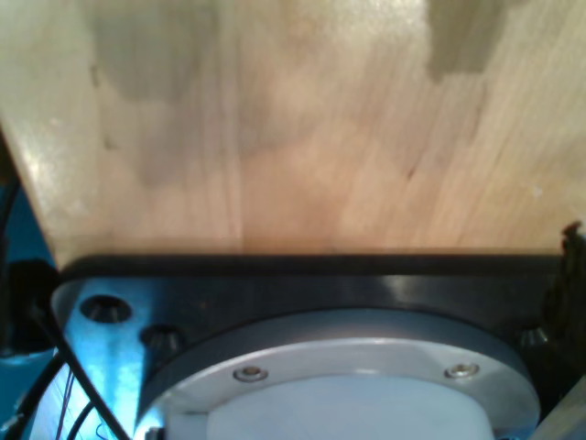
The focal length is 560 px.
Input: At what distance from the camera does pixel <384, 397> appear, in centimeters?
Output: 13.4 centimeters
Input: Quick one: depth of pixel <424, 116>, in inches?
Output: 4.1 inches
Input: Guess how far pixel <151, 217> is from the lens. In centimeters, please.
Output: 12.0 centimeters
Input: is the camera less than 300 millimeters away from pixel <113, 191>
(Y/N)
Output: Y
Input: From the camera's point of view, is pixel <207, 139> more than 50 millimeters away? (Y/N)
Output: Y
